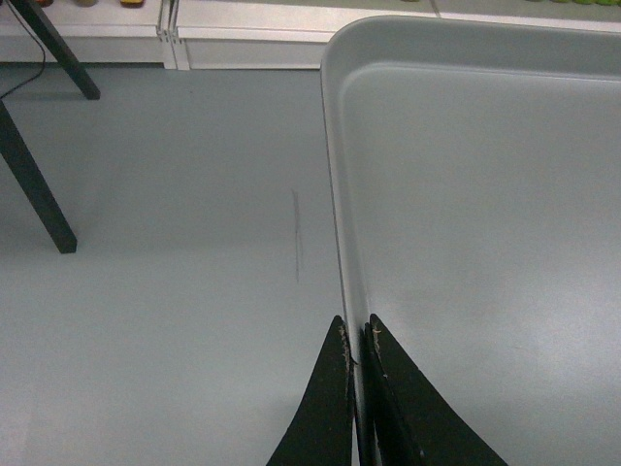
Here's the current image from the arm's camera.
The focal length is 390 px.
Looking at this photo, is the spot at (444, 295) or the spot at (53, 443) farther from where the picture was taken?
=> The spot at (53, 443) is the more distant one.
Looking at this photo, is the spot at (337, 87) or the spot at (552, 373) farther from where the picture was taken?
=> The spot at (337, 87) is the more distant one.
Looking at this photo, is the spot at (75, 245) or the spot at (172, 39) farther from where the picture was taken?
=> The spot at (172, 39) is the more distant one.
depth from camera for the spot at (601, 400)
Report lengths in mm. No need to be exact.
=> Approximately 105 millimetres.
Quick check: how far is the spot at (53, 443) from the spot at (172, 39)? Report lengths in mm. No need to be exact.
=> They're about 1169 millimetres apart.
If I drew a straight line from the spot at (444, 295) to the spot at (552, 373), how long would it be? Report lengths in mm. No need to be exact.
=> Roughly 36 millimetres.
